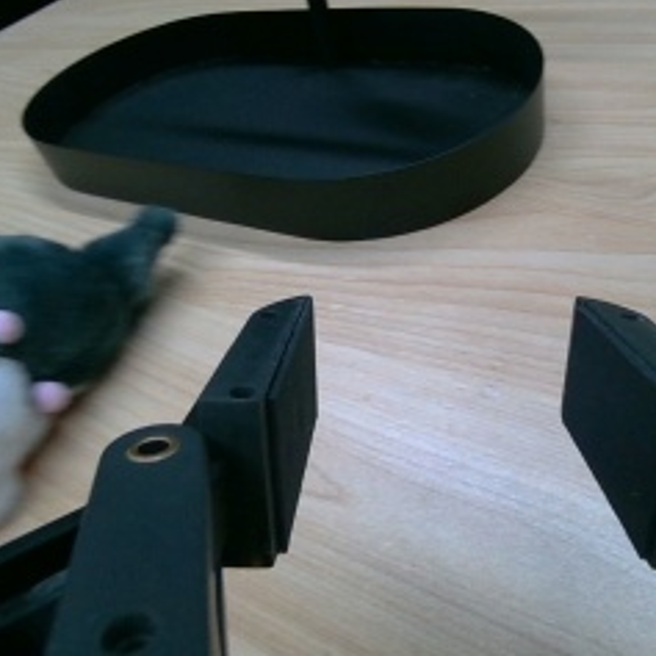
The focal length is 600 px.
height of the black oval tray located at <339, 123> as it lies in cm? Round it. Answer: It's 3 centimeters tall.
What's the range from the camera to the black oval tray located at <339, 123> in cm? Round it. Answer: Approximately 31 centimeters.
